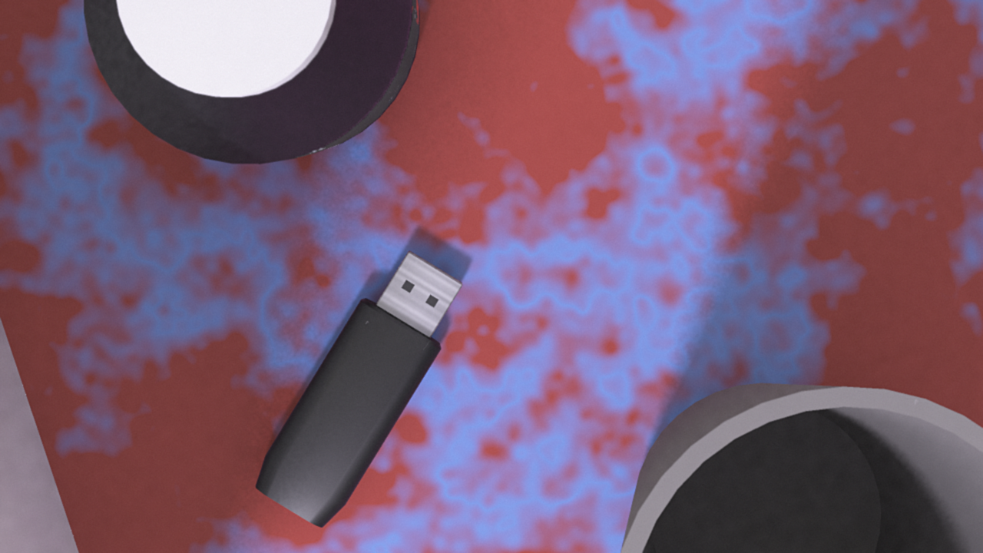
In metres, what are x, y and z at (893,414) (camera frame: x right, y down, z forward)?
(0.062, 0.021, 0.412)

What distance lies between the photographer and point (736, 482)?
0.508 meters

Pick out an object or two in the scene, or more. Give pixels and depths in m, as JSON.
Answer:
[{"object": "USB stick", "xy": [358, 393], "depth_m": 0.500}]

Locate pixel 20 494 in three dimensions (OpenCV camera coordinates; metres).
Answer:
(-0.084, 0.039, 0.475)

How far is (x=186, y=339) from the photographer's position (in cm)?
50.9

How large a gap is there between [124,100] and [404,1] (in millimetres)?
46

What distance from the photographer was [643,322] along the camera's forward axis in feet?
1.672

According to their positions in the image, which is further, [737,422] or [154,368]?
[154,368]

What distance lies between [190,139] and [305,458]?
10.8 centimetres

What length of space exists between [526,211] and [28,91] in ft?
0.317

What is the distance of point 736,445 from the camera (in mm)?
507

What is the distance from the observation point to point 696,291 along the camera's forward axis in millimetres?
510

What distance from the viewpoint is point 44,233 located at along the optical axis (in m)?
0.507

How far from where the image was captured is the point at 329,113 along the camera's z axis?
1.333 feet

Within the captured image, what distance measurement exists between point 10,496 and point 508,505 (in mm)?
98

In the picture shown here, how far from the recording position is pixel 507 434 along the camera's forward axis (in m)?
0.511
